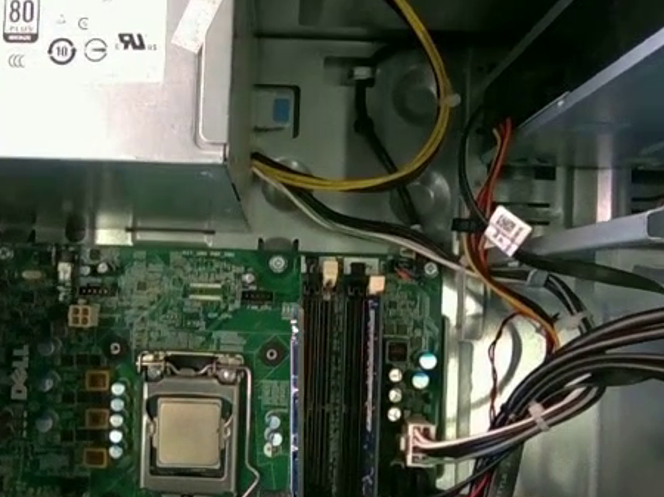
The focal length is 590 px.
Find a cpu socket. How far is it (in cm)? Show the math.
Pixel: (192, 390)
Endpoints: (142, 428), (235, 428)
Span in pixels = 235 - 142 = 93 px
True span ≈ 4.3 cm
Distance = focal length · true span / span in pixels = 590 · 4.3 / 93 = 27.3 cm
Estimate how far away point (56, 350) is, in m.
0.280
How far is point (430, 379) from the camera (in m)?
0.275
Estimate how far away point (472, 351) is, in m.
0.288
